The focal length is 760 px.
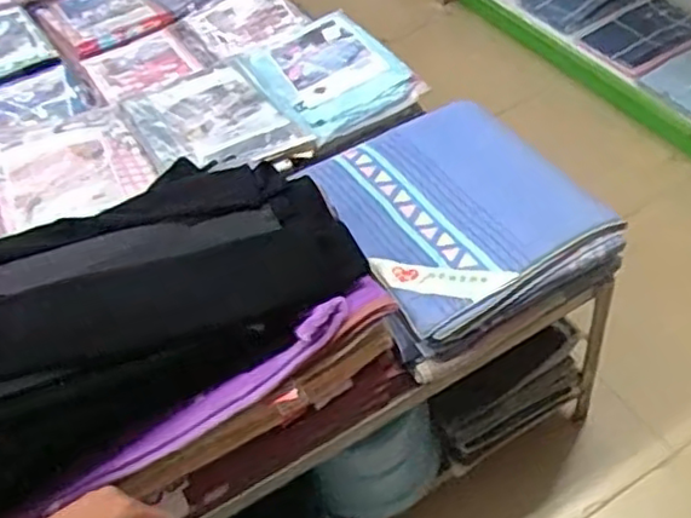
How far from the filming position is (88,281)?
1171 mm

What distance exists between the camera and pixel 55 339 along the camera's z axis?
111.8 centimetres

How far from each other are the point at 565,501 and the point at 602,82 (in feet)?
5.17

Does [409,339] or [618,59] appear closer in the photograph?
[409,339]

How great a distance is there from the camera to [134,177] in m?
1.70

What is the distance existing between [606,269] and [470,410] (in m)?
0.42

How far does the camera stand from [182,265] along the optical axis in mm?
1216

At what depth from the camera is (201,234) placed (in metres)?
1.25

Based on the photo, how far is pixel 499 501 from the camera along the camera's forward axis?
1789 mm

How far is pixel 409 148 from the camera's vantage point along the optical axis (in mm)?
1640

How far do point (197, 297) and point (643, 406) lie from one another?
1.40 metres

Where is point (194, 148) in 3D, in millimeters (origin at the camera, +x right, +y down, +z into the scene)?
(-339, -249, 1732)

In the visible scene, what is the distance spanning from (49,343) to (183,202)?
318mm

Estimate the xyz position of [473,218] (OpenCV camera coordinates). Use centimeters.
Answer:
(25.9, -8.2, 153.5)

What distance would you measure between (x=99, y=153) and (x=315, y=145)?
18.82 inches

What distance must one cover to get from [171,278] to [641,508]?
1.19m

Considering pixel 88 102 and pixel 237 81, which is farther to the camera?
pixel 88 102

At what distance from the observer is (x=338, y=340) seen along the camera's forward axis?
1239mm

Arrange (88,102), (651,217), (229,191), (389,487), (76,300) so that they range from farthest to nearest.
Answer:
(651,217), (88,102), (389,487), (229,191), (76,300)

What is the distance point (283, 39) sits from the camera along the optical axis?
217.1 centimetres

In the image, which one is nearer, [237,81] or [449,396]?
[449,396]

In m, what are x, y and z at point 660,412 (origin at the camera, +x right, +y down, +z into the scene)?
(0.849, 0.413, 2.031)

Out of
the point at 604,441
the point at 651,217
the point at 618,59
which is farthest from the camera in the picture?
the point at 618,59
